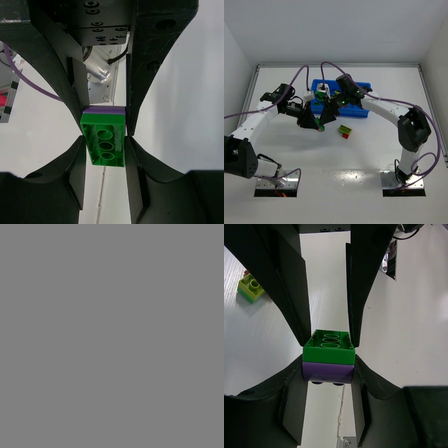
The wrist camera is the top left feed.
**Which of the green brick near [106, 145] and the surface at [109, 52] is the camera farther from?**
Looks like the surface at [109, 52].

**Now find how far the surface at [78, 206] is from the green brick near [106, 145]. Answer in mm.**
Best guess: 65 mm.

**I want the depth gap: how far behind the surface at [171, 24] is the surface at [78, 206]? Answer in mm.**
Estimated 24 mm.

